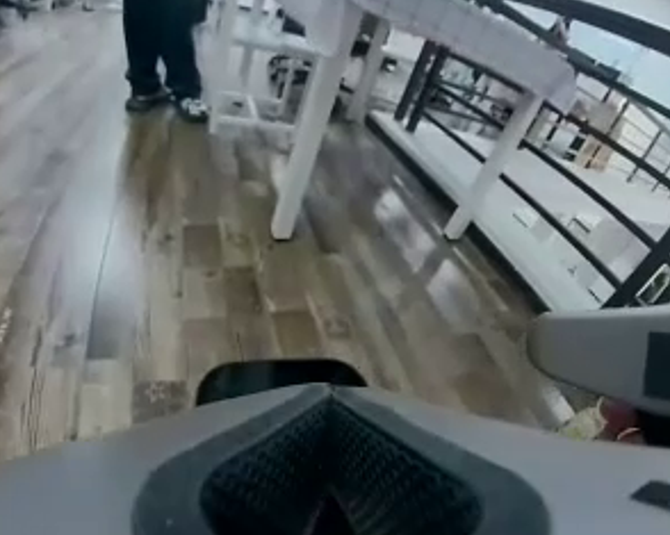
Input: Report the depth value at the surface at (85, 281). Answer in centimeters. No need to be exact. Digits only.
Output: 70
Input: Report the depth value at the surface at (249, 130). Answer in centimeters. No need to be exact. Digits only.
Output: 150
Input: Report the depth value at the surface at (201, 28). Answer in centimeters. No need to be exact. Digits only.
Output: 314
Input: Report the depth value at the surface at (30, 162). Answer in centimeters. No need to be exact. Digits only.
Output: 88
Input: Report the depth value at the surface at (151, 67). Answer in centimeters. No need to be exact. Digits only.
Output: 126
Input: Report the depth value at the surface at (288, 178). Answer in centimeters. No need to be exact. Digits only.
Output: 89
